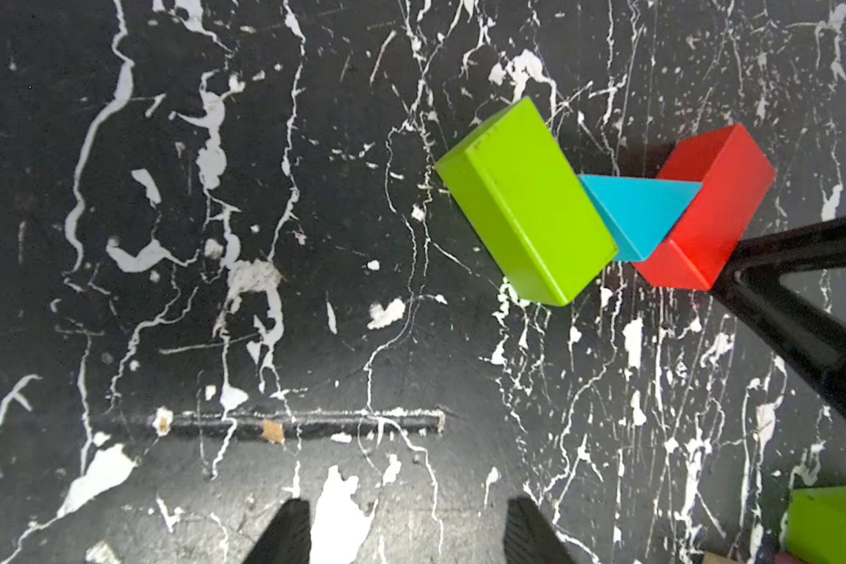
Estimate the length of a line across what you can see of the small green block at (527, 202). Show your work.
Actual size ≈ 6.0 cm
Opposite edges: (478, 126), (582, 288)
Size in pixels = sqrt((582 - 478)^2 + (288 - 126)^2) = 193 px
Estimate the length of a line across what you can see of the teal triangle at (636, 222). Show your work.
Actual size ≈ 2.7 cm
Opposite edges: (634, 261), (640, 179)
Size in pixels = sqrt((640 - 634)^2 + (261 - 179)^2) = 82 px
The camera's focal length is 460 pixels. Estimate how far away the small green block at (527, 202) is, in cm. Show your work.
Distance from the camera = focal length * actual size / size in pixels = 460 * 6.0 / 193 = 14.3 cm
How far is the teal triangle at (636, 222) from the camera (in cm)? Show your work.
Distance from the camera = focal length * actual size / size in pixels = 460 * 2.7 / 82 = 15.1 cm
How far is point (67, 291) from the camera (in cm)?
13.4
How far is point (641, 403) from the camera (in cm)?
20.0
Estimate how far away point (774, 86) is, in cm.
22.5
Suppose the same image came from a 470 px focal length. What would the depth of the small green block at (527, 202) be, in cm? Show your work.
Distance from the camera = focal length * actual size / size in pixels = 470 * 6.0 / 193 = 14.6 cm
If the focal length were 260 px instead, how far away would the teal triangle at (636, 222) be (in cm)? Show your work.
Distance from the camera = focal length * actual size / size in pixels = 260 * 2.7 / 82 = 8.6 cm
